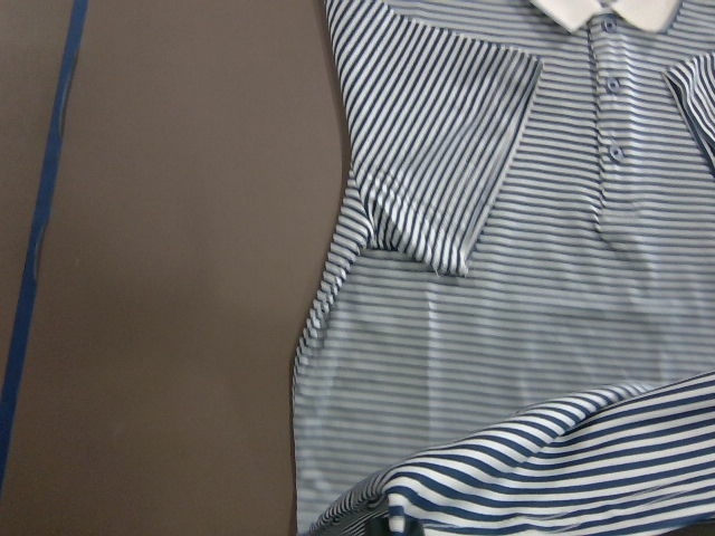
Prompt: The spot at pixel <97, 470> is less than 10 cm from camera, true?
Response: no

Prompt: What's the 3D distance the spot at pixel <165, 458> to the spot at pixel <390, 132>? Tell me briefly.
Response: Approximately 26.2 cm.

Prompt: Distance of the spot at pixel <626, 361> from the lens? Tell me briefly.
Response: Roughly 35.9 cm from the viewpoint.

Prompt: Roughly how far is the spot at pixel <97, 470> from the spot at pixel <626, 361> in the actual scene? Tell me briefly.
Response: Approximately 35.3 cm.

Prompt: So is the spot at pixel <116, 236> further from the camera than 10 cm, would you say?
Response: yes

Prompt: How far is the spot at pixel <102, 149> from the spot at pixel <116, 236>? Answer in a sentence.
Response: It comes to 6.1 cm.

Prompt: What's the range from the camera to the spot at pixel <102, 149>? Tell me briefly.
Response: Estimated at 34.7 cm.

